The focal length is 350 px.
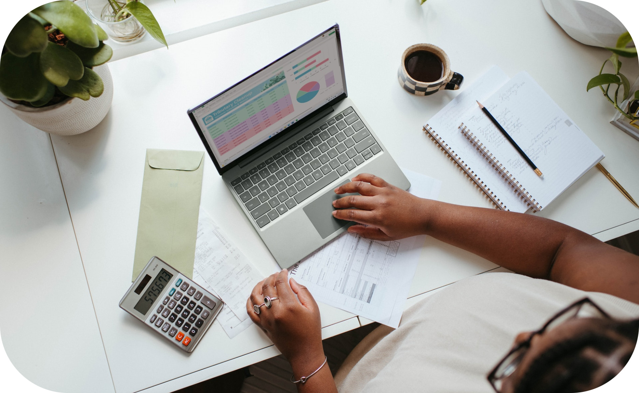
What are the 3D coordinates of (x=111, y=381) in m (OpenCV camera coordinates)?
(-0.42, 0.37, 0.71)

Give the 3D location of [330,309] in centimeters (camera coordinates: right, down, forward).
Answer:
(2, 24, 76)

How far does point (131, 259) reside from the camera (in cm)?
76

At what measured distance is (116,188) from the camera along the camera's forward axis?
0.79m

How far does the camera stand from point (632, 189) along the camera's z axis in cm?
84

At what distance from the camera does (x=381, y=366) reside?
2.35 ft

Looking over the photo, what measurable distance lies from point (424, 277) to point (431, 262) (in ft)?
0.13

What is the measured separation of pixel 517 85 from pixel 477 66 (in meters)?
0.11

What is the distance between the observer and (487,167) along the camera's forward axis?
0.84 m

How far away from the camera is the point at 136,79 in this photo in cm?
86

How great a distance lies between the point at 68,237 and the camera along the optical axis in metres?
0.77

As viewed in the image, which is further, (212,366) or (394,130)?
(394,130)

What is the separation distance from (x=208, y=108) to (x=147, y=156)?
27cm

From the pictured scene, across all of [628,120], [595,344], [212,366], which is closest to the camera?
[595,344]

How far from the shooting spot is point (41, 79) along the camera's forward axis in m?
0.59

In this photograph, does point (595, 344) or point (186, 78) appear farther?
point (186, 78)

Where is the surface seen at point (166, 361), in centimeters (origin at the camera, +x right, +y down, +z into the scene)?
(-31, 34, 72)

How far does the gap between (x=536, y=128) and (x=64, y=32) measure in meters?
0.98

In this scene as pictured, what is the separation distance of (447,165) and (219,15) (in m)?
0.69

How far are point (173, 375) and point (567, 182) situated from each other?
3.17 feet

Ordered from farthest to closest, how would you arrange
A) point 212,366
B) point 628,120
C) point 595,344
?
1. point 628,120
2. point 212,366
3. point 595,344

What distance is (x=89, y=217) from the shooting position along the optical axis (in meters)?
0.77
